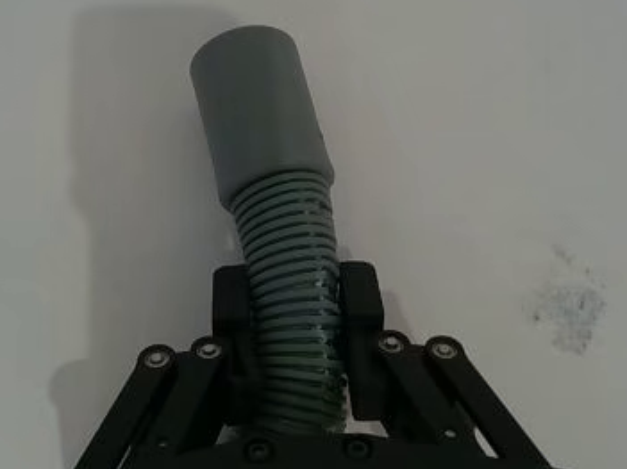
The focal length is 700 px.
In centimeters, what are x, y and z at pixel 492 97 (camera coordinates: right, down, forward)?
(5.2, -4.0, 20.8)

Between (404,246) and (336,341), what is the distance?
0.137 ft

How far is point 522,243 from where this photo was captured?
0.645ft

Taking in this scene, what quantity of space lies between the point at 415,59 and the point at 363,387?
0.10 metres

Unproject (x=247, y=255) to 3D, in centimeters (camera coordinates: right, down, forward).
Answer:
(-1.6, 0.5, 16.8)

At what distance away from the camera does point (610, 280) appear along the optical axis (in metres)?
0.20

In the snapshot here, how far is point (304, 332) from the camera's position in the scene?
16.0 centimetres

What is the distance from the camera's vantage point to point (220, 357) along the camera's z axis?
151 mm

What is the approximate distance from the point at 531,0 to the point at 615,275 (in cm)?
8.7

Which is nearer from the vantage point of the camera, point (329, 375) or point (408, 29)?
point (329, 375)

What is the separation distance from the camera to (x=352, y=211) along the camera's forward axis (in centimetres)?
19.4

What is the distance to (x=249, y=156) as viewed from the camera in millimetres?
169

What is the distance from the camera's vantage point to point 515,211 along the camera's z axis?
0.653ft

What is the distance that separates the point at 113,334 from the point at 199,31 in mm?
91

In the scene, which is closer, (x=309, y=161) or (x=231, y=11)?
(x=309, y=161)

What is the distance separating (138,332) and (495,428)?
91mm

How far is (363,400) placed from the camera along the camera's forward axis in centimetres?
15.3

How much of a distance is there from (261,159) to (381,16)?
0.236ft

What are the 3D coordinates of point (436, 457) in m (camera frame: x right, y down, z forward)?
(0.020, 0.037, 0.118)

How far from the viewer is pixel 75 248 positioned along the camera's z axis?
0.18 metres
